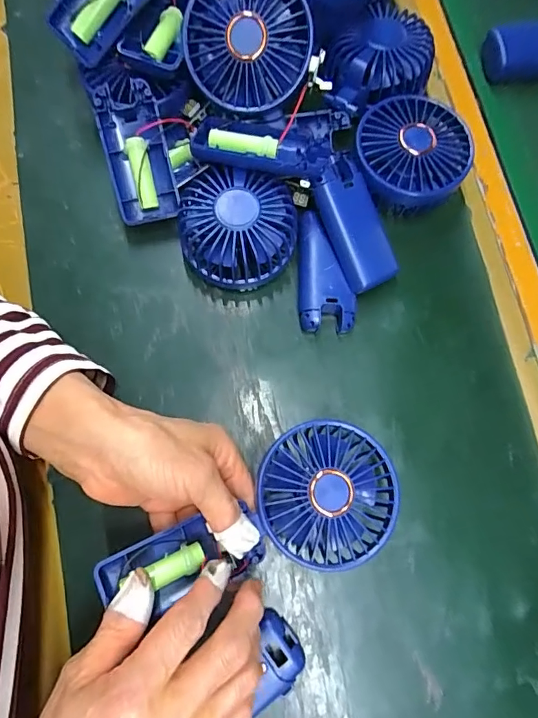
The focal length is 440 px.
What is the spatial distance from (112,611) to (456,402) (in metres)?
0.256

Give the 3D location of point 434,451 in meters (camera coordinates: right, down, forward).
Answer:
(0.118, 0.065, 0.312)

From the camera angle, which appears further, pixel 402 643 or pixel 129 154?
pixel 129 154

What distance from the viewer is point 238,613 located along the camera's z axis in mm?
229

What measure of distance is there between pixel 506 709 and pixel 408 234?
0.331 meters

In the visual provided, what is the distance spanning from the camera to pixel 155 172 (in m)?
0.330

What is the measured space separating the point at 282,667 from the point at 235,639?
0.252ft

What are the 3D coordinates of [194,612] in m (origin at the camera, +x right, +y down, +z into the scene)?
(-0.037, 0.128, 0.222)

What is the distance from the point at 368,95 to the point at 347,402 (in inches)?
9.43

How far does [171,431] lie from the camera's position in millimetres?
241

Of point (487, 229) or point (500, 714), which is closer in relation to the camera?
point (500, 714)

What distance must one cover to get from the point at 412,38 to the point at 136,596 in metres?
0.424

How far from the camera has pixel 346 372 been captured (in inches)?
12.96

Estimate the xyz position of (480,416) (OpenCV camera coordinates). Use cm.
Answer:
(15.2, 4.1, 31.6)

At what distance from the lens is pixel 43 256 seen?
13.24 inches

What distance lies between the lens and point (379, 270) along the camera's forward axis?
1.057 feet

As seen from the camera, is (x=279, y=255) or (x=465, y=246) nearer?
(x=279, y=255)

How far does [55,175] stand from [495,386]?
382 millimetres

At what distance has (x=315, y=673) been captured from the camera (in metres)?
0.280

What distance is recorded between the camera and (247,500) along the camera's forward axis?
279 mm

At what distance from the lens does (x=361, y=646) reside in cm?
28.4
